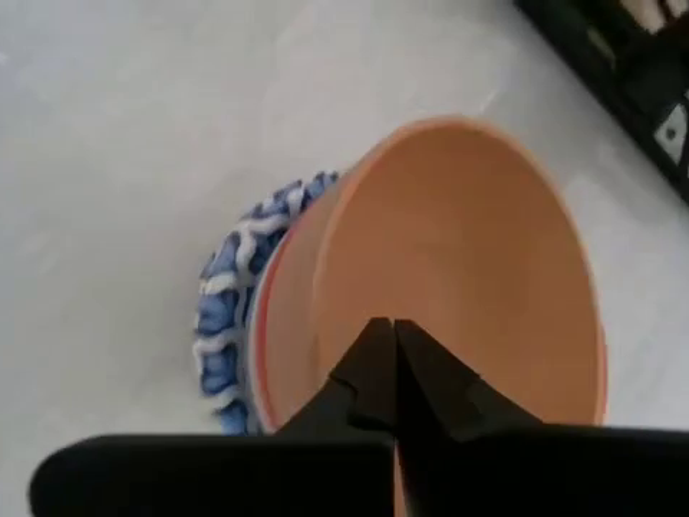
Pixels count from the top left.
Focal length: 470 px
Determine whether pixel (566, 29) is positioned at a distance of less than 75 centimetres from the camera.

yes

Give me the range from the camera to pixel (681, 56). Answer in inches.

approx. 13.2 inches

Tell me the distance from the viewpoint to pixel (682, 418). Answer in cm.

approx. 38.7 centimetres

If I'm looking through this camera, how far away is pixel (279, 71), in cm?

approx. 32.1 centimetres

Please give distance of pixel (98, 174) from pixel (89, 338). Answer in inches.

approx. 3.9 inches

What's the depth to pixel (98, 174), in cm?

approx. 28.1 centimetres

